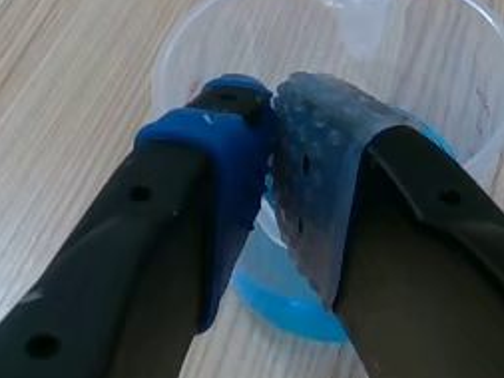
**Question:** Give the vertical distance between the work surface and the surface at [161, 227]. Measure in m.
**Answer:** 0.160m

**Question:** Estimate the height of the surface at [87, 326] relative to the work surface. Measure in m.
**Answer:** 0.166m

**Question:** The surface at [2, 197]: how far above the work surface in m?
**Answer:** 0.000m

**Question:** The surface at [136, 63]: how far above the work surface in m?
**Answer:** 0.000m

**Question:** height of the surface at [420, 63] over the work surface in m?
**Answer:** 0.061m

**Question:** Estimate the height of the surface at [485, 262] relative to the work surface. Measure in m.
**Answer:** 0.158m

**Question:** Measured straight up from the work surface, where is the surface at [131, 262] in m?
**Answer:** 0.163m

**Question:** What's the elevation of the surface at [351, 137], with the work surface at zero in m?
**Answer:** 0.149m

